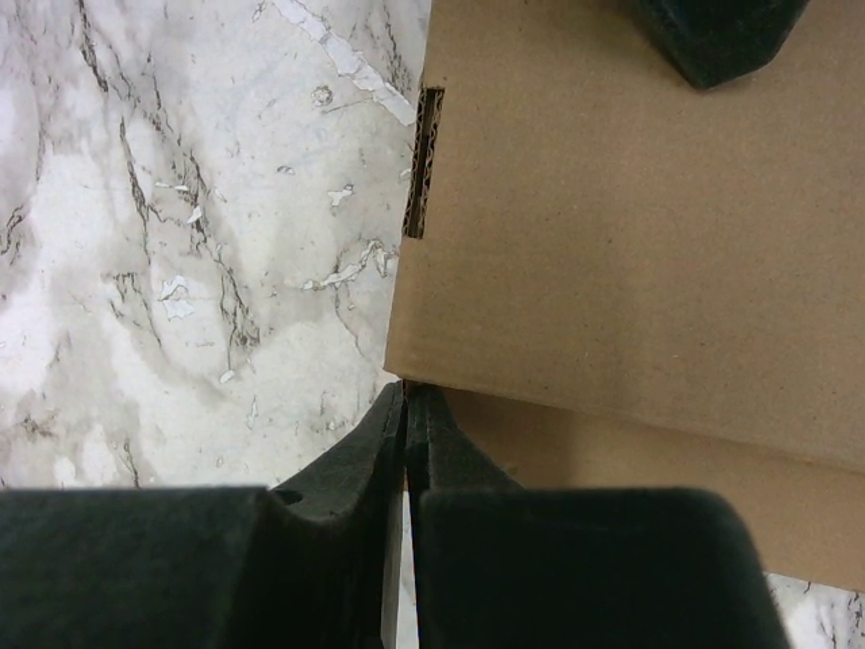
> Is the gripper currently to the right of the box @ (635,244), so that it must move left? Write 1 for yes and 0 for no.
0
